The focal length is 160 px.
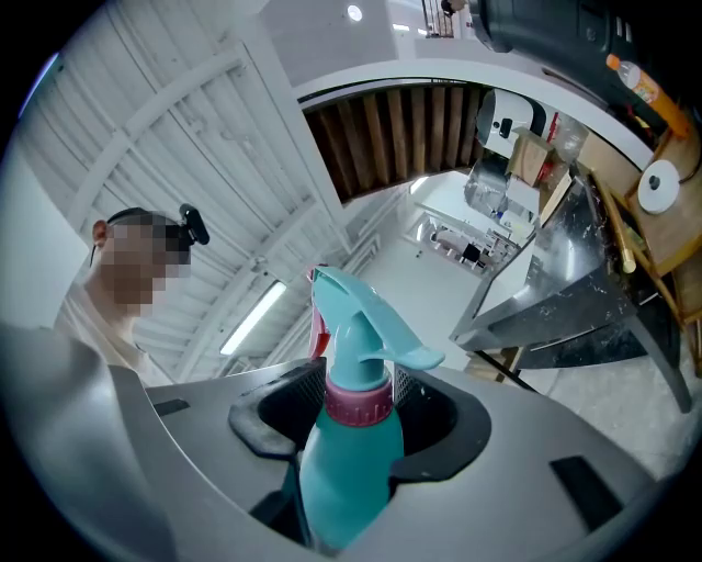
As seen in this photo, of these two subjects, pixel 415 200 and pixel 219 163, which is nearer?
pixel 219 163

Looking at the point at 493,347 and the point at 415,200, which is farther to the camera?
the point at 415,200

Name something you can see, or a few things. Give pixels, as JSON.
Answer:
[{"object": "spray bottle", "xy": [344, 462]}]

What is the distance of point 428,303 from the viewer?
105.48 inches

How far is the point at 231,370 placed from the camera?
6.803 feet

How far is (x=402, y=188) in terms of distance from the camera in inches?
118.03

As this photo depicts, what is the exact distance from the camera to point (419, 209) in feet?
11.552

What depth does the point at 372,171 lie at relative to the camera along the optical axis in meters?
1.993

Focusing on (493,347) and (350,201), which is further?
(350,201)

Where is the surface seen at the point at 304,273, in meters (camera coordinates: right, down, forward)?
(-0.870, -0.084, 2.617)

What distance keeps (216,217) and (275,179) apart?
711 millimetres

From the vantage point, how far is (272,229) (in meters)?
1.785

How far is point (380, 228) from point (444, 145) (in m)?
2.034

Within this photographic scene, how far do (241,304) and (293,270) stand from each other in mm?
875

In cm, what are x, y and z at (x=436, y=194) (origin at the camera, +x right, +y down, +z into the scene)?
(189.5, -205.1, 357.5)

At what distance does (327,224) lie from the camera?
2.413 metres

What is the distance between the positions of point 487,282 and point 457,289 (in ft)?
6.371

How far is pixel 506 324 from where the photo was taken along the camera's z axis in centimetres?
41.7
